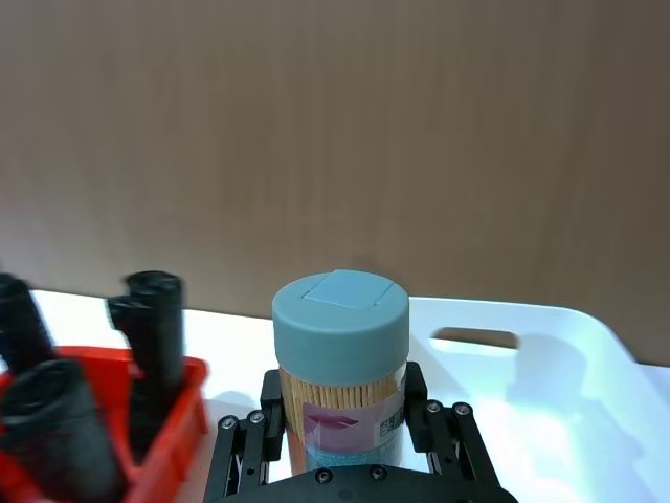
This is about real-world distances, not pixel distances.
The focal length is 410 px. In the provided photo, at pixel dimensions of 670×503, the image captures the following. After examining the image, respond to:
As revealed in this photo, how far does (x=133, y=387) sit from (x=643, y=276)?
49.0 centimetres

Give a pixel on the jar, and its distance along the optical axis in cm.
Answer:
(340,351), 11.8 cm

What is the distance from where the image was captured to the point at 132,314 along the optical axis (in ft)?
0.988

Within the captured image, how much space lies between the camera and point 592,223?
400mm

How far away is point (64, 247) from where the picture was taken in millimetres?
557

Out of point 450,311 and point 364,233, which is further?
point 364,233

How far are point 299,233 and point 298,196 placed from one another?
0.045 meters

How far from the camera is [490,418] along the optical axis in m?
0.391

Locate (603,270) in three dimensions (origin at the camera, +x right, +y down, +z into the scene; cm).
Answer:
(27.7, 2.0, 41.9)

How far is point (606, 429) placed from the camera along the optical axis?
31.9 cm

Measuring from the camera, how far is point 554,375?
37.5 centimetres

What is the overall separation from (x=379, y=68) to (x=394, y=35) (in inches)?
1.17

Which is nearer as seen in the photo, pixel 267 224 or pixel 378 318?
pixel 378 318

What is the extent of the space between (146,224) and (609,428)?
517 millimetres

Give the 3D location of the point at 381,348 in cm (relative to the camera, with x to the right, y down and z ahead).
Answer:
(1.4, 2.8, 12.2)

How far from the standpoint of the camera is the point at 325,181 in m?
0.437

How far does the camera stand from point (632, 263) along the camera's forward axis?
41.0cm

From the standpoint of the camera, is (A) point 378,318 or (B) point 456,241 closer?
(A) point 378,318
